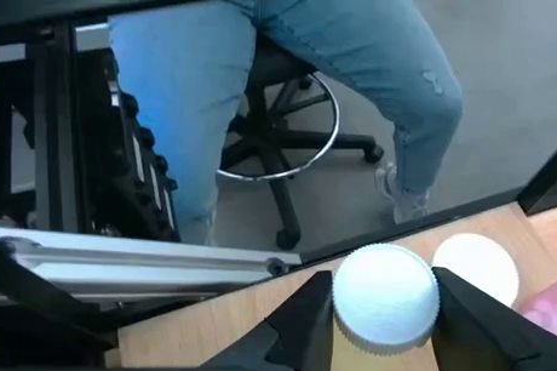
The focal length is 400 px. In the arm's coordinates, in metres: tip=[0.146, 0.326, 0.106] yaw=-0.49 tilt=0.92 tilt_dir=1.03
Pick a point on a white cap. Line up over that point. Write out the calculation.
White cap: at (386, 291)
Where the gripper would land: (377, 288)
Offset right in the image ≈ 0.000 m
Offset up in the image ≈ -0.006 m
Image right, in the arm's axes = (cos(yaw), sin(yaw)) = (cos(-0.49), sin(-0.49)) = (0.882, -0.471)
Image up, in the arm's axes = (-sin(yaw), cos(yaw)) = (0.471, 0.882)
Move = offset right × image right + offset up × image up = 0.000 × (0.882, -0.471) + (-0.006) × (0.471, 0.882) = (-0.003, -0.005) m
Goal = tip + move = (0.146, 0.326) + (-0.003, -0.005) = (0.143, 0.321) m
Length of the move = √((-0.003)² + (-0.005)²) = 0.006 m
Lined up before moving (within 0.02 m)? 0.006 < 0.02, so yes
